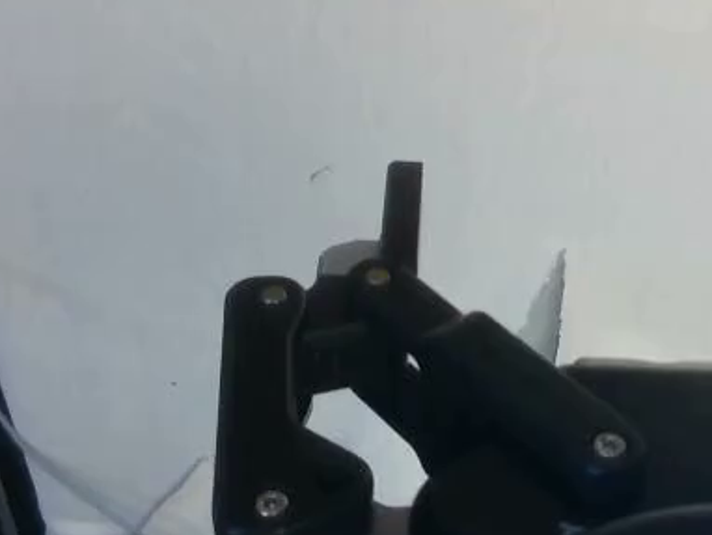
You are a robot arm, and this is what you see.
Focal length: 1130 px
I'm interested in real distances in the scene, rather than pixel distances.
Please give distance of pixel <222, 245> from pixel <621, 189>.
24.1cm
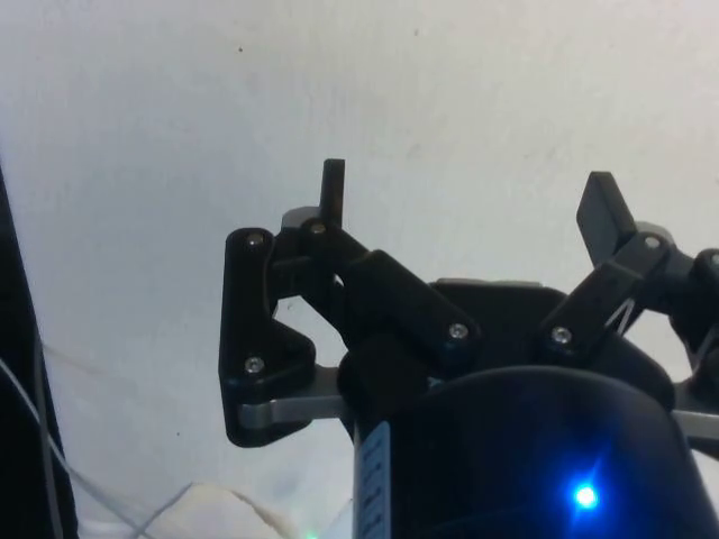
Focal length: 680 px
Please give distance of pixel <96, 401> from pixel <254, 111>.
34.9cm
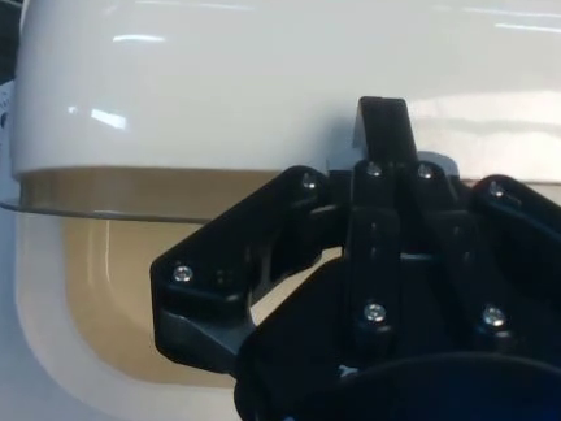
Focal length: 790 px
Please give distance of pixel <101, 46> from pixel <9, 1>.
116.1cm
